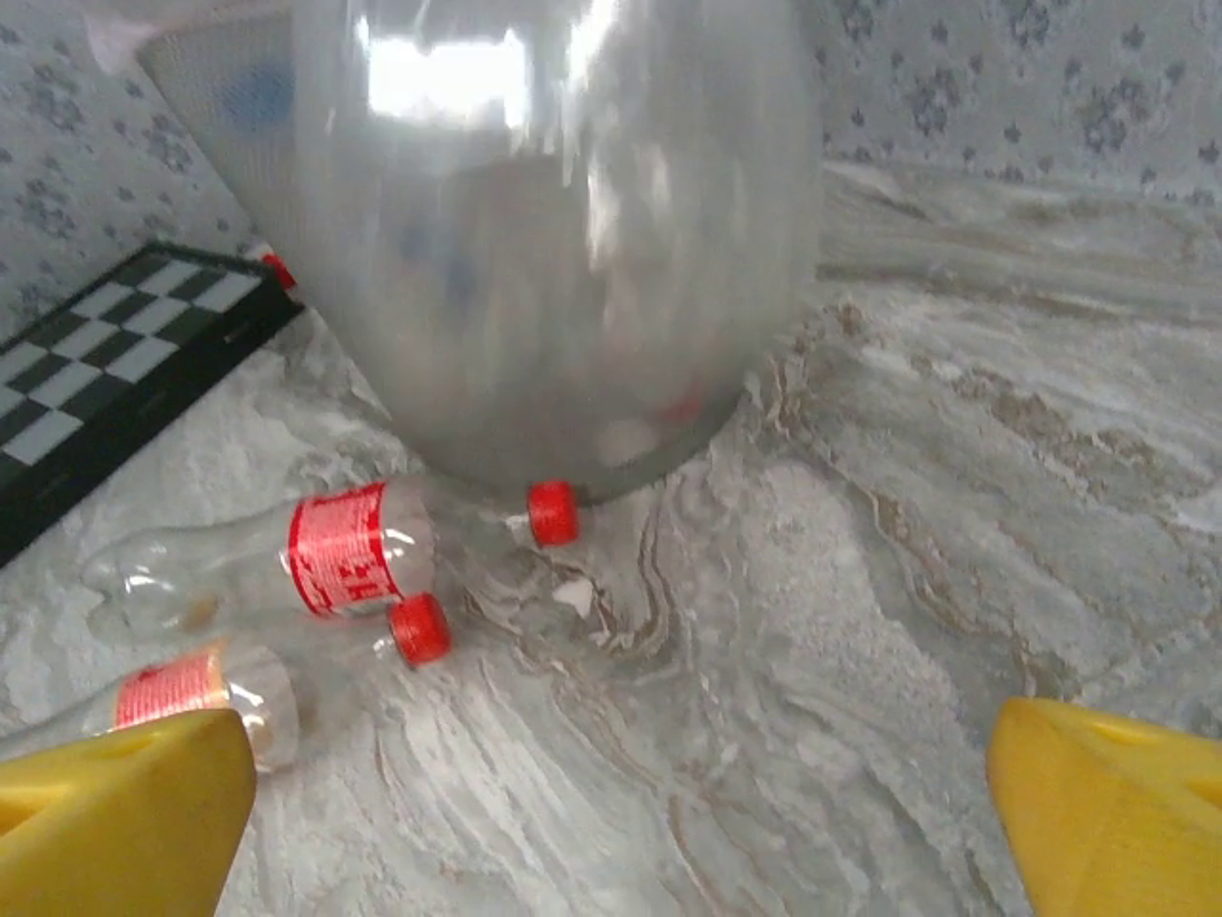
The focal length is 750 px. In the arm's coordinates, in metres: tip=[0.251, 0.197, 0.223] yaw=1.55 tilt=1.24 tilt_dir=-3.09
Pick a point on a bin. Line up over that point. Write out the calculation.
Bin: at (554, 230)
Going straight down, the gripper lands: below the image
Error right in the image ≈ -0.026 m
Error up in the image ≈ 0.198 m
Image right, in the arm's axes = (cos(yaw), sin(yaw)) = (cos(1.55), sin(1.55)) = (0.021, 1.000)
Image up, in the arm's axes = (-sin(yaw), cos(yaw)) = (-1.000, 0.021)
Move = error right × image right + error up × image up = -0.026 × (0.021, 1.000) + 0.198 × (-1.000, 0.021) = (-0.199, -0.022) m
Goal = tip + move = (0.251, 0.197) + (-0.199, -0.022) = (0.052, 0.175) m
Length of the move = √((-0.199)² + (-0.022)²) = 0.200 m
Lined up to begin with (within 0.02 m)? 0.200 ≥ 0.02, so no
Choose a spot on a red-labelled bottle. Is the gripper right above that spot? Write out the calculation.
Red-labelled bottle: at (344, 554)
Going straight down, the gripper lands: below the image
Error right in the image ≈ -0.155 m
Error up in the image ≈ 0.168 m
Image right, in the arm's axes = (cos(yaw), sin(yaw)) = (cos(1.55), sin(1.55)) = (0.021, 1.000)
Image up, in the arm's axes = (-sin(yaw), cos(yaw)) = (-1.000, 0.021)
Move = error right × image right + error up × image up = -0.155 × (0.021, 1.000) + 0.168 × (-1.000, 0.021) = (-0.171, -0.151) m
Goal = tip + move = (0.251, 0.197) + (-0.171, -0.151) = (0.080, 0.046) m
Length of the move = √((-0.171)² + (-0.151)²) = 0.228 m
Lined up (within 0.02 m)? 0.228 ≥ 0.02, so no
